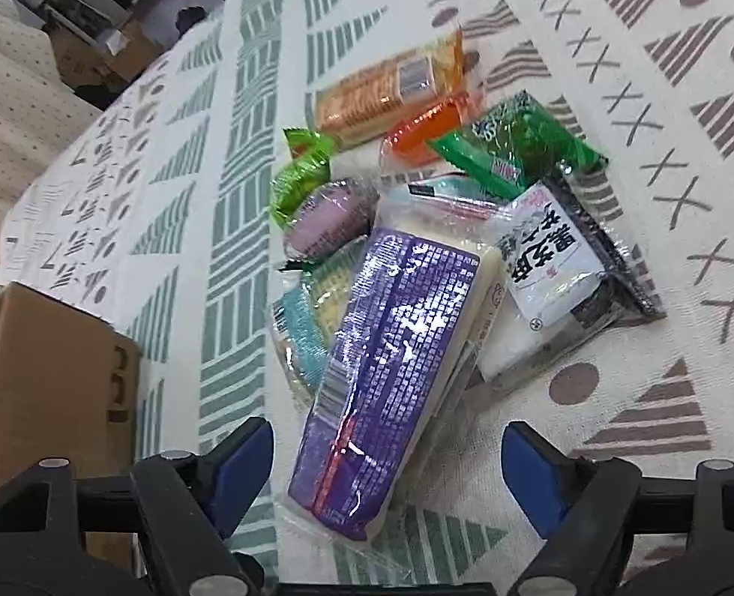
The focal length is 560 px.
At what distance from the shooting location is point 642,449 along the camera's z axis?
0.154 metres

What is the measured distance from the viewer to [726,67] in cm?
18.2

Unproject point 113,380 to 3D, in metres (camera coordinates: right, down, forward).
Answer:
(-0.151, 0.049, 0.308)

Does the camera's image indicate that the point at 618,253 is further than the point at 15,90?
No

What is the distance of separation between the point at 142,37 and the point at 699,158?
222.3cm

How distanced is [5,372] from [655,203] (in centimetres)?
30.8

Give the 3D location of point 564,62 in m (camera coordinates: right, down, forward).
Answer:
(0.094, -0.113, 0.240)

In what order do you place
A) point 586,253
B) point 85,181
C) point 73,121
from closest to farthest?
point 586,253 < point 85,181 < point 73,121

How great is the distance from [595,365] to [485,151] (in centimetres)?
9.2

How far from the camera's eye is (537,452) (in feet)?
0.341

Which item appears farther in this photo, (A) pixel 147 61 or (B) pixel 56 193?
(A) pixel 147 61

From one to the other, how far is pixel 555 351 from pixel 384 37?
24.8 centimetres

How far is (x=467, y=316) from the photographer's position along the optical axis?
16.7 cm

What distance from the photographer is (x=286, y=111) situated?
0.363 metres

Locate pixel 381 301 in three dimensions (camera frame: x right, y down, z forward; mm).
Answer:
(5, 1, 178)

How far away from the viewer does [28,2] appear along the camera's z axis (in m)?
2.362

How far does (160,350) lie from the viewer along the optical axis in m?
0.328

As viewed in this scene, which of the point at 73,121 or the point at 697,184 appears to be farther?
the point at 73,121

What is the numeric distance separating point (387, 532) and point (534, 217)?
12.4 cm

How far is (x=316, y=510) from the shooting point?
0.180 metres

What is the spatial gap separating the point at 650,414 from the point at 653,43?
167 mm

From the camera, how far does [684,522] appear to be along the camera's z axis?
3.08 inches

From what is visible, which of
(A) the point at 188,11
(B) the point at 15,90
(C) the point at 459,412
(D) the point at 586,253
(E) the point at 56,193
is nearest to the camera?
(D) the point at 586,253
